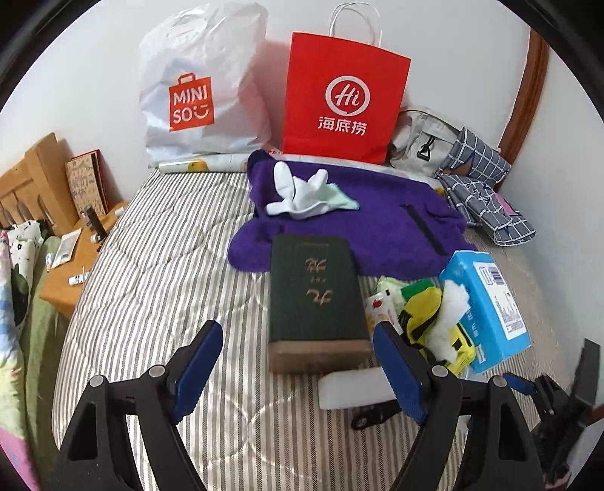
Q1. Could you check which is nearer to the camera, the spot at <263, 392> or the spot at <371, 309>?
A1. spot at <263, 392>

Q2. Could you check which is nearer to the camera, the spot at <197, 129> or the spot at <243, 254>?
A2. spot at <243, 254>

Q3. Could you check which is nearer to the camera, the spot at <308, 270> or the spot at <328, 109>?
A3. spot at <308, 270>

